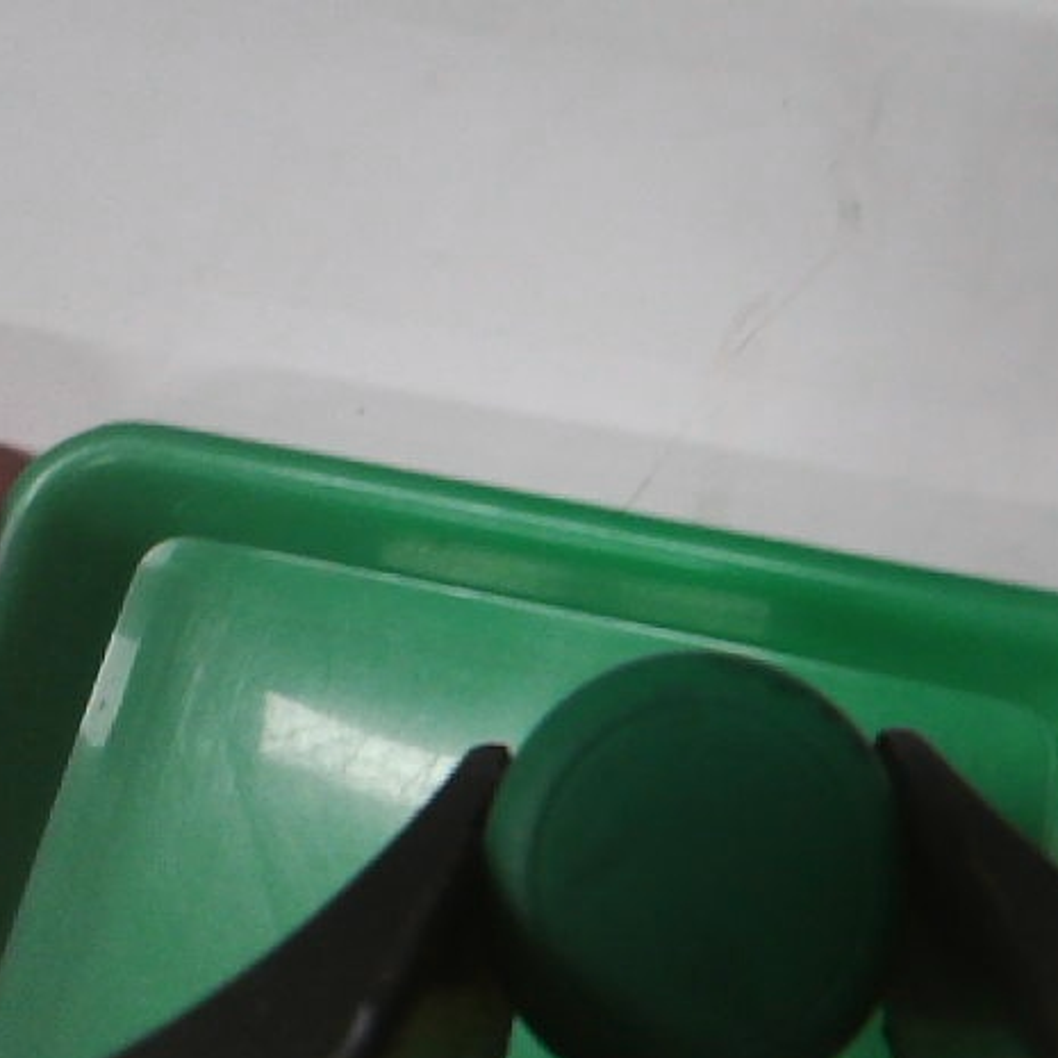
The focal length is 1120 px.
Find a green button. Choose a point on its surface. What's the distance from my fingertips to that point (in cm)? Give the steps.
Where the fingertips would meet: at (713, 827), depth: about 11.7 cm
Green button: at (695, 852), depth: about 9.4 cm
Forward = object depth - fingertip depth = 9.4 - 11.7 = -2.3 cm
Right of the fingertips: about -0.2 cm
Down from the fingertips: about -0.4 cm
Distance = sqrt(forward^2 + right^2 + down^2) = sqrt((-2.3)^2 + (-0.2)^2 + (-0.4)^2) = 2.3 cm
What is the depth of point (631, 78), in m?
0.29
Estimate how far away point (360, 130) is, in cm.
29.2
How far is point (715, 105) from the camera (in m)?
0.29
